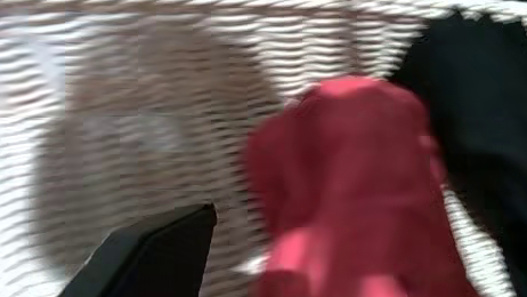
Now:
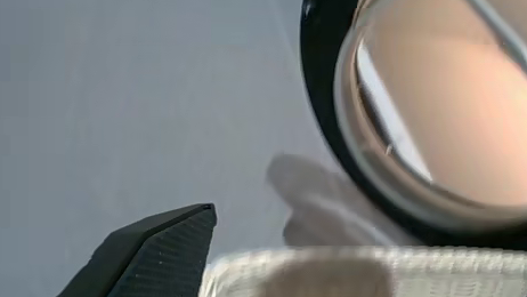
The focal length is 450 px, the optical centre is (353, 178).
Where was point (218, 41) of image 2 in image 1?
out of view
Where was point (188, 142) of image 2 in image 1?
out of view
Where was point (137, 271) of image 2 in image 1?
on the gripper
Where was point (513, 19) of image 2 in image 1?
out of view
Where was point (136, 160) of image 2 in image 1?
out of view
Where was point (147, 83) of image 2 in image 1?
out of view
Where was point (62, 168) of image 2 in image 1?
out of view
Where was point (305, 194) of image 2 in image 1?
out of view
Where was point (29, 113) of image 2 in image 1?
out of view
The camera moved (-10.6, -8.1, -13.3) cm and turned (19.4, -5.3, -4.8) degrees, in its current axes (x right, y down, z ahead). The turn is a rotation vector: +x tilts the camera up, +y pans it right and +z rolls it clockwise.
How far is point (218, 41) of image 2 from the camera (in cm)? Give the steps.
Match in image 1: out of view, so can't triangulate
Estimated depth ≈ 106.6 cm
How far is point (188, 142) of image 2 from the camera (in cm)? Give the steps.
Match in image 1: out of view, so can't triangulate
Estimated depth ≈ 85.0 cm
